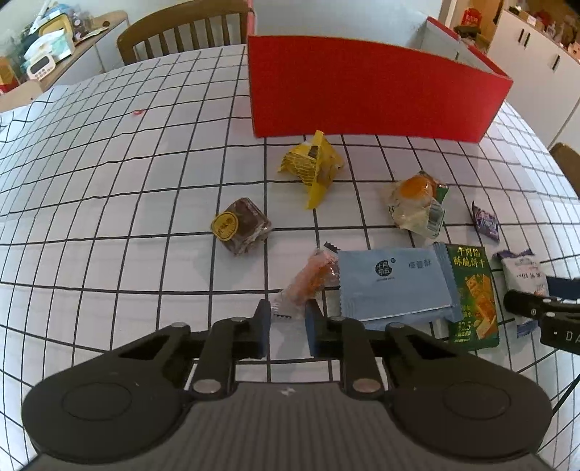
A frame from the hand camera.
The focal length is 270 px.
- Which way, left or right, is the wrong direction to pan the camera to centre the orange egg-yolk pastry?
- left
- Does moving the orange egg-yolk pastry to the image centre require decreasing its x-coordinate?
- yes
